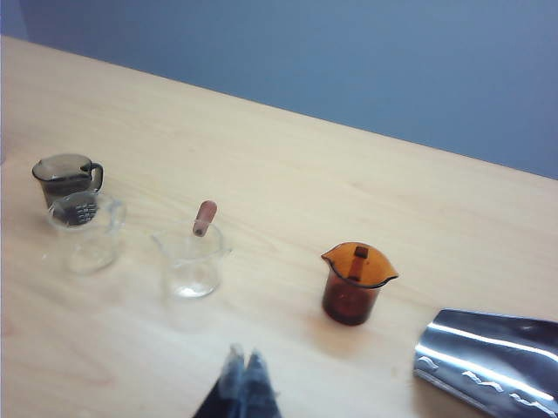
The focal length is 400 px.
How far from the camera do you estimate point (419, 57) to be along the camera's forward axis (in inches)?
25.37

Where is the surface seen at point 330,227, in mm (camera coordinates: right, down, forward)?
(59, 26, 506)

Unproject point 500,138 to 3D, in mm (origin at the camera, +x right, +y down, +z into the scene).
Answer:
(367, -118, 675)

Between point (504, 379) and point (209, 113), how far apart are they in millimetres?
596

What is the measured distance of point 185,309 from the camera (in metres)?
0.381

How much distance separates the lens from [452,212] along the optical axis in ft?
1.853

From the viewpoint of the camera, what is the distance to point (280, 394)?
327mm

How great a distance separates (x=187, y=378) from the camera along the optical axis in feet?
1.075

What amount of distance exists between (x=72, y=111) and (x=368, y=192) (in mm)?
506

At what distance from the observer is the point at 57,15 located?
0.850 meters

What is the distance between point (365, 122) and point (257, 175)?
0.273m

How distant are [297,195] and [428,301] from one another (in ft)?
0.723

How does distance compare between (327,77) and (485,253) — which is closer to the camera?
(485,253)

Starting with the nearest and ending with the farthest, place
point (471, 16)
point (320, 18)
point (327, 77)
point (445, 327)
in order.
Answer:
point (445, 327) → point (471, 16) → point (320, 18) → point (327, 77)

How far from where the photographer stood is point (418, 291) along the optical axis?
437 millimetres

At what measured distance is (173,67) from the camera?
0.819 metres

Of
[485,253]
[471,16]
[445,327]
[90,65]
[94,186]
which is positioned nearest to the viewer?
[445,327]

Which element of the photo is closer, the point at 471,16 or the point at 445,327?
the point at 445,327

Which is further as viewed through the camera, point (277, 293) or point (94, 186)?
point (94, 186)

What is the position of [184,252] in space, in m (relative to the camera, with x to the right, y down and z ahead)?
(-0.111, 0.050, 0.442)

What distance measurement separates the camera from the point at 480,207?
0.586 m

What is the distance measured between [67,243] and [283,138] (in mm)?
381

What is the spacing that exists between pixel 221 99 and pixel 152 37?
19.2 centimetres
